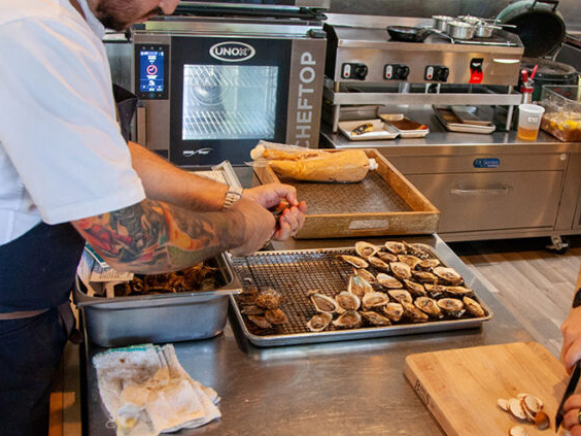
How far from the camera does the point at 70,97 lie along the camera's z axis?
4.77 feet

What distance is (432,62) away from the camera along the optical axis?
4.49 m

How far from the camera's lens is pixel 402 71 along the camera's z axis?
14.7 ft

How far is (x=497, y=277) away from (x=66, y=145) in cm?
367

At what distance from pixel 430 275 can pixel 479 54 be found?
8.80ft

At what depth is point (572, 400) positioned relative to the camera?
1.48m

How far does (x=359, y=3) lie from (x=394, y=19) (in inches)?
9.5

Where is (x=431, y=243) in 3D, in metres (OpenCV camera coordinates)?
(0.42, 0.08, 2.47)

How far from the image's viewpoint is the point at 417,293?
2.11m

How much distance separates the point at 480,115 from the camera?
4.92 m

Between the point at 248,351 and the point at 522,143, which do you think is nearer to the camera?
the point at 248,351

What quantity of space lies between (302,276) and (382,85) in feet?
8.68

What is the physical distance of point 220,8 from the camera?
421cm

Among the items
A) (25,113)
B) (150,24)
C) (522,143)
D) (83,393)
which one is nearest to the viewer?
(25,113)

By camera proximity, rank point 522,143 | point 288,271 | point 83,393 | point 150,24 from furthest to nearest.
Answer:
point 522,143, point 150,24, point 288,271, point 83,393

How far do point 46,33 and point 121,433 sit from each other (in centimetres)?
73

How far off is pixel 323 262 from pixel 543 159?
2954 mm

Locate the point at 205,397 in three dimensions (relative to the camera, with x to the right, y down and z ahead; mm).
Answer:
(-169, 361, 1679)

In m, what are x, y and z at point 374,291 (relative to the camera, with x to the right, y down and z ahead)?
(0.21, 0.19, 2.08)

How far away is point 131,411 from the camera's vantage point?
1.62 m

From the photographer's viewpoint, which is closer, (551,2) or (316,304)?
(316,304)

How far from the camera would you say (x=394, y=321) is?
199 cm

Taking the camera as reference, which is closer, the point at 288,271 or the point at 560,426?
the point at 560,426
